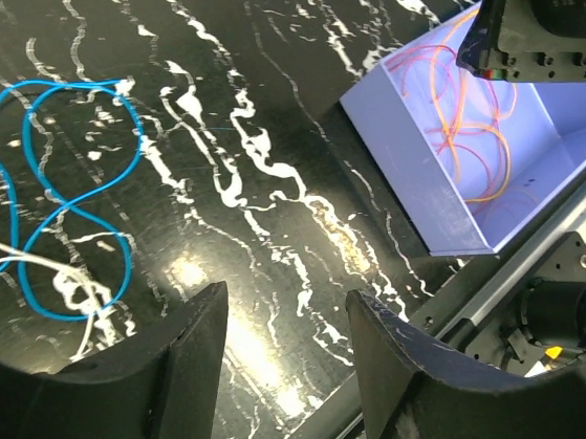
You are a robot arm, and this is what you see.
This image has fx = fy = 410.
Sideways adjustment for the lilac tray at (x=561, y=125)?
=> Right by 0.286 meters
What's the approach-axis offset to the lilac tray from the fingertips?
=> 0.301 meters
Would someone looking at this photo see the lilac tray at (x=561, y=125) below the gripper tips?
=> No
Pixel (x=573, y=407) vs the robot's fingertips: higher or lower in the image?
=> Lower
